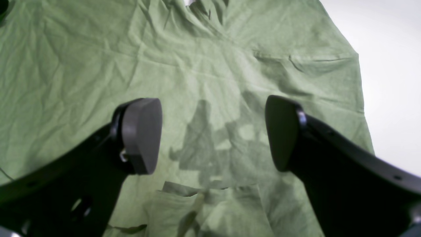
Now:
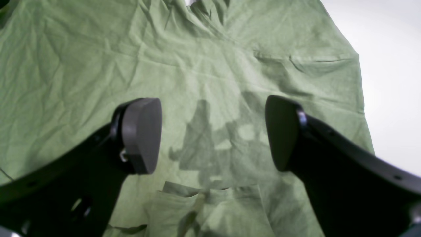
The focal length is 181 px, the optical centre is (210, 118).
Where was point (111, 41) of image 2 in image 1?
[110, 41]
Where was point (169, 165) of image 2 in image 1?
[169, 165]
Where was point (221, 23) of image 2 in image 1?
[221, 22]
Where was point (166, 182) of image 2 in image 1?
[166, 182]
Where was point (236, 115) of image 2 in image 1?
[235, 115]
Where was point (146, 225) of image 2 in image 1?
[146, 225]
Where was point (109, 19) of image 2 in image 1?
[108, 20]
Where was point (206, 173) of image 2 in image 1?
[206, 173]
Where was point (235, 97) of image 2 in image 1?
[234, 97]
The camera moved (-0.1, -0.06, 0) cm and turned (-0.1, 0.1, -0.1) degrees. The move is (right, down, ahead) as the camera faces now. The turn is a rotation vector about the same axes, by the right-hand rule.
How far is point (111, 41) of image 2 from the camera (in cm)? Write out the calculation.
In image 1: (110, 41)
Lens distortion: small
With the camera's turn undone = (110, 41) rotated by (0.1, -0.1, 0.1) degrees = (110, 40)
Disparity in x = 110 - 111 = -1 px, too small to triangulate
Depth ≈ 24.1 cm
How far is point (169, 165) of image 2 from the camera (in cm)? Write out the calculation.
In image 1: (169, 165)
Lens distortion: small
With the camera's turn undone = (169, 165) rotated by (0.1, -0.1, 0.1) degrees = (169, 165)
Disparity in x = 169 - 169 = 0 px, too small to triangulate
Depth ≈ 22.1 cm
